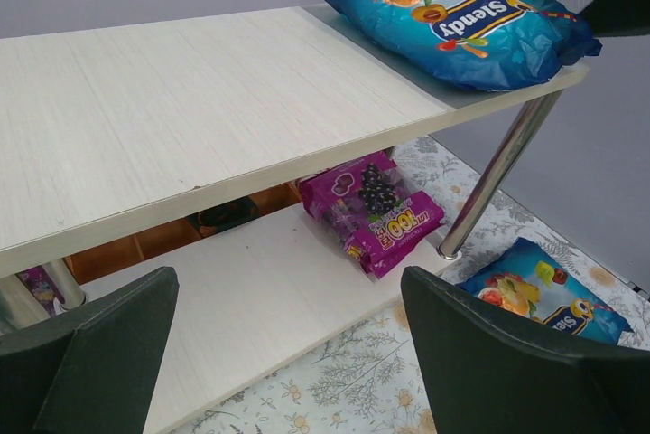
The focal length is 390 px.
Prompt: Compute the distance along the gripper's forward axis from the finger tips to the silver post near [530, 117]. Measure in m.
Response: The along-axis distance from the fingertips to the silver post near [530, 117] works out to 0.244 metres.

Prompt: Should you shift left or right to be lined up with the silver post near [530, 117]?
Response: For alignment with the silver post near [530, 117], the direction of travel is right.

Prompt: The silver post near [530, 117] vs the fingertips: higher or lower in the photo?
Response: The silver post near [530, 117] is higher in the photo.

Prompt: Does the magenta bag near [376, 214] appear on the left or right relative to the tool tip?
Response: Relative to the gripper, the magenta bag near [376, 214] is on the right.

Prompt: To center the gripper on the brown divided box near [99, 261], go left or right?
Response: In the photo, the brown divided box is found to the left of the gripper.

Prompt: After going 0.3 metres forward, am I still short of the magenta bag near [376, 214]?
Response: no

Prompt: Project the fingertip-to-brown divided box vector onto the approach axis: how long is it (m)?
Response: Looking down the gripper's axis, the fingertips are behind the brown divided box by 0.207 metres.

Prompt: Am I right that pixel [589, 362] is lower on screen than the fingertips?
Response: Yes.

